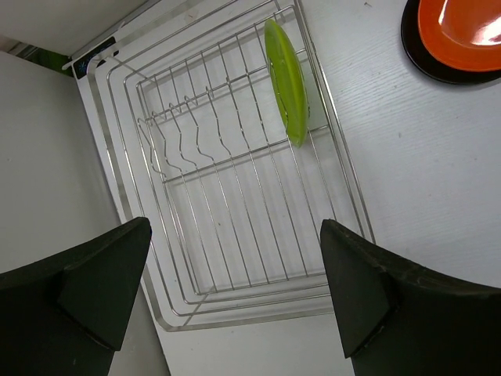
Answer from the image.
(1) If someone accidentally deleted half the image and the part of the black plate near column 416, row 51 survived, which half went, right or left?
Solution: Left
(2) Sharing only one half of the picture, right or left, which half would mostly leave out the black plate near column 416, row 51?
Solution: Left
